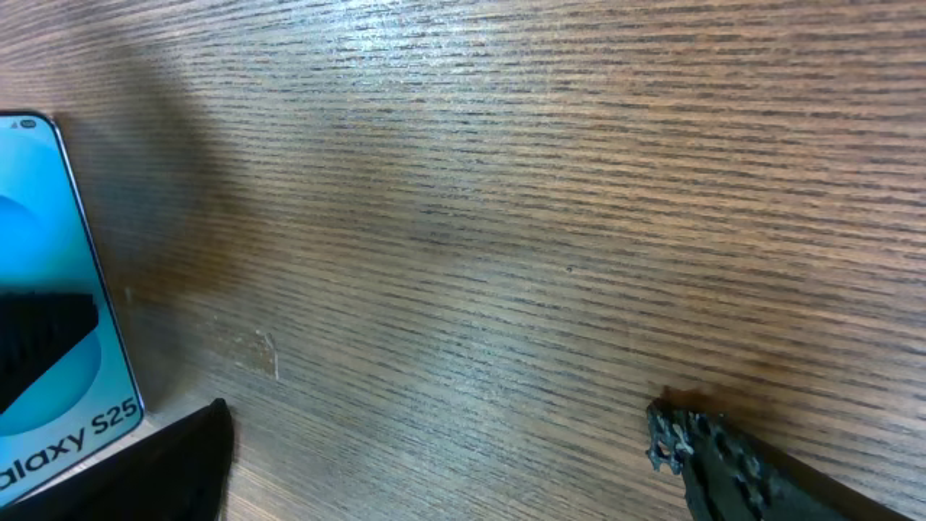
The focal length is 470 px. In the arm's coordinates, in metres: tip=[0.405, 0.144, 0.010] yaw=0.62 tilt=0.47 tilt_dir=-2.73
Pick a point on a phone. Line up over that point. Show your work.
Phone: pixel (78, 410)
Spot straight below the gripper: (498, 377)
Gap right in the picture ≈ -0.179 m
Gap up in the picture ≈ -0.059 m
Picture right, in the arm's axes = (cos(yaw), sin(yaw)) = (cos(0.62), sin(0.62)) = (0.814, 0.581)
Picture up, in the arm's axes = (-sin(yaw), cos(yaw)) = (-0.581, 0.814)
Move = gap right * picture right + gap up * picture up = -0.179 * (0.814, 0.581) + (-0.059) * (-0.581, 0.814) = (-0.111, -0.152) m
Target = tip + move = (0.405, 0.144) + (-0.111, -0.152) = (0.294, -0.008) m
Length of the move = sqrt((-0.111)^2 + (-0.152)^2) = 0.188 m
Lined up already (within 0.02 m)? 0.188 >= 0.02, so no
